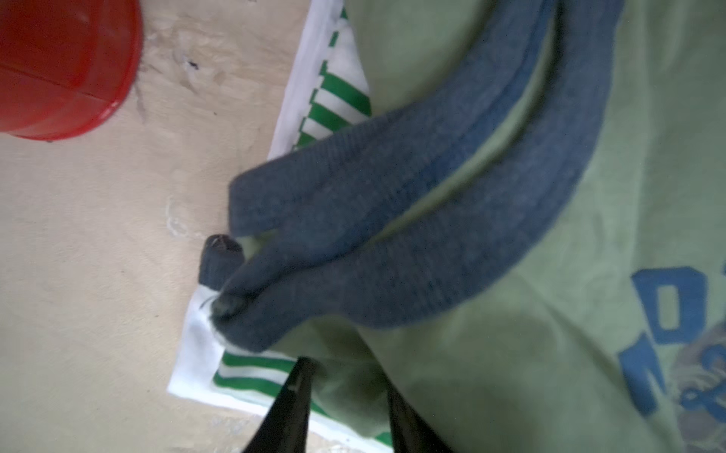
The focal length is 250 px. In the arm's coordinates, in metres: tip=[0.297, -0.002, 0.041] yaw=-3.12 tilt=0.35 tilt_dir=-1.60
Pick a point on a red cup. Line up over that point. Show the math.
Red cup: pixel (69, 43)
Spot straight below the gripper: (350, 324)
Gap right in the image ≈ -0.090 m
Gap up in the image ≈ 0.105 m
Image right, in the arm's axes = (cos(yaw), sin(yaw)) = (cos(-3.12), sin(-3.12)) = (-1.000, -0.022)
Image up, in the arm's axes = (-sin(yaw), cos(yaw)) = (0.022, -1.000)
Move = gap right × image right + gap up × image up = -0.090 × (-1.000, -0.022) + 0.105 × (0.022, -1.000) = (0.092, -0.103) m
Goal = tip + move = (0.297, -0.002) + (0.092, -0.103) = (0.389, -0.105) m
Distance to move = √(0.092² + (-0.103)²) = 0.138 m
Lined up to begin with (within 0.02 m)? 0.138 ≥ 0.02, so no
